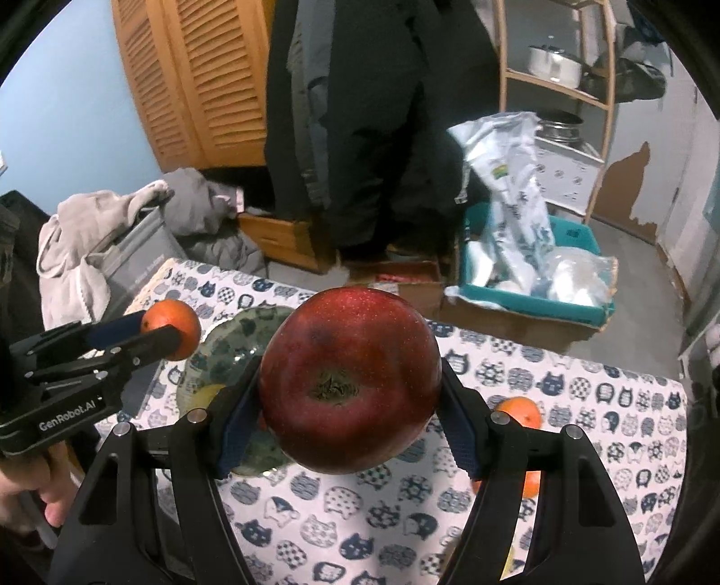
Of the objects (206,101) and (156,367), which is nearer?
(156,367)

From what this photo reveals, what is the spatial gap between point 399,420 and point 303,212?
2.145ft

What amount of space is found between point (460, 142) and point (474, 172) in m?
0.058

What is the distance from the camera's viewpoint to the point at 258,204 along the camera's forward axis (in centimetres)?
103.6

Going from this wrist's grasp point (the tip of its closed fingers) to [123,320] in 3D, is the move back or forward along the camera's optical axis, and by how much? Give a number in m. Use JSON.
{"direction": "forward", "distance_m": 0.024}

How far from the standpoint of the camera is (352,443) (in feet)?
0.239

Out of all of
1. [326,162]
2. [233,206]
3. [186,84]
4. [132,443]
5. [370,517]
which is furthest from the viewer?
[233,206]

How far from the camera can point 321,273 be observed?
1.001 m

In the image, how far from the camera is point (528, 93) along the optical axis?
49.8 centimetres

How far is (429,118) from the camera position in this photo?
439 millimetres

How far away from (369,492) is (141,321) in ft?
0.920

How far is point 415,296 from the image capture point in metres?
0.750

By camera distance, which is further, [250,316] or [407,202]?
[407,202]

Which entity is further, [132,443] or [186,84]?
[186,84]

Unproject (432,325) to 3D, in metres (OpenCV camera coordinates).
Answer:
(0.119, 0.048, 0.379)

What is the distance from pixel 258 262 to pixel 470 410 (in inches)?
40.49

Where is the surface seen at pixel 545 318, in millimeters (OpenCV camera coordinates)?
(376, 52, 433)

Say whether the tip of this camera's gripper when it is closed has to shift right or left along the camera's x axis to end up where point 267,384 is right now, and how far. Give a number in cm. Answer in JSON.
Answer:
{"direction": "left", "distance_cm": 2.7}

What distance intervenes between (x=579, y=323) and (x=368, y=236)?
1.647ft

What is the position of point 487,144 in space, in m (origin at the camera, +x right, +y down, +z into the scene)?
(0.235, -0.248, 0.379)

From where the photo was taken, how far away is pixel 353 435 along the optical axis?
72 millimetres

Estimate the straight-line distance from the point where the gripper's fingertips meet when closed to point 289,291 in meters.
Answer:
0.352

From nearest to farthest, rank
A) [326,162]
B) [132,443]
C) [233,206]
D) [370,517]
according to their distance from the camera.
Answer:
[132,443] < [370,517] < [326,162] < [233,206]

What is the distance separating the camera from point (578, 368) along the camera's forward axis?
29.0cm

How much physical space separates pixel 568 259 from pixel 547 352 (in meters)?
0.224

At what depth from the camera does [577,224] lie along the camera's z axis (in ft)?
1.691

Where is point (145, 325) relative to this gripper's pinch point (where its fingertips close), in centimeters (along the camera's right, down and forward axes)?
(-14.0, -1.3, 2.3)
